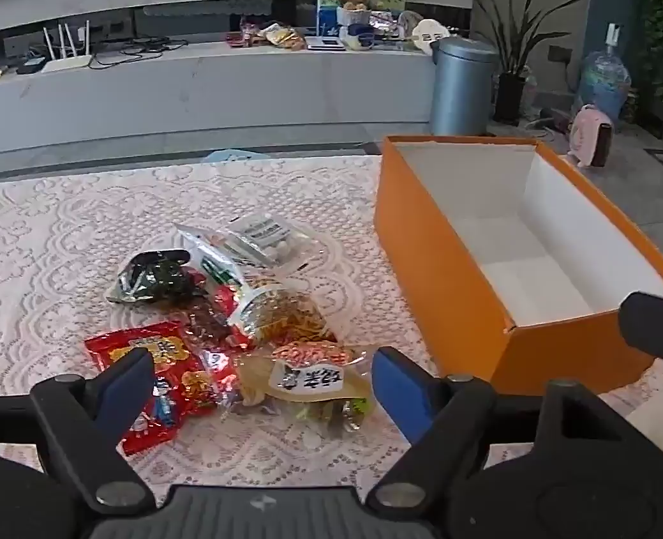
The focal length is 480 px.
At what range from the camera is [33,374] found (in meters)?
0.358

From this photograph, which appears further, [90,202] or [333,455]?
[90,202]

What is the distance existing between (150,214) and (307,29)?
65.91 inches

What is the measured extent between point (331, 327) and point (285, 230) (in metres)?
0.140

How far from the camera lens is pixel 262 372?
1.088 ft

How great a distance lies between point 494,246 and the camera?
1.864 ft

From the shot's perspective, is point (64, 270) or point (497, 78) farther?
point (497, 78)

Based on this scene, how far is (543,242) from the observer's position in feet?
1.888

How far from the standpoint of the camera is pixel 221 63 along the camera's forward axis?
164.3 centimetres

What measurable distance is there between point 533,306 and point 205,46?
1.709 metres

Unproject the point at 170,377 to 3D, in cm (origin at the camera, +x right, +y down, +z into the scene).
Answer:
(-12.3, 8.5, 35.0)

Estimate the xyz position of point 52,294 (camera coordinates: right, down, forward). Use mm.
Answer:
(-291, 30, 439)

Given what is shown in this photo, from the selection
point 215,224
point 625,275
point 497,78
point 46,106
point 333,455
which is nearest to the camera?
point 333,455

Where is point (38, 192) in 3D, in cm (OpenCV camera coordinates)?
(-42.5, -11.0, 59.6)

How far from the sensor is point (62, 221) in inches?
21.50

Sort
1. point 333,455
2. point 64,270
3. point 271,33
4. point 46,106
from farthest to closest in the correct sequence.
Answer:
point 271,33 → point 46,106 → point 64,270 → point 333,455

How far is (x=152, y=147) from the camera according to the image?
1.673 meters

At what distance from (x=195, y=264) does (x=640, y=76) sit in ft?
9.544

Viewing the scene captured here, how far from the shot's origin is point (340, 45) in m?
1.779

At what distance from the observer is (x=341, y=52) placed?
172.6cm

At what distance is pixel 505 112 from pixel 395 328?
6.490 ft

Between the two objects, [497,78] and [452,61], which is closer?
[452,61]

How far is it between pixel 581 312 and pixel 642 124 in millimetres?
2690
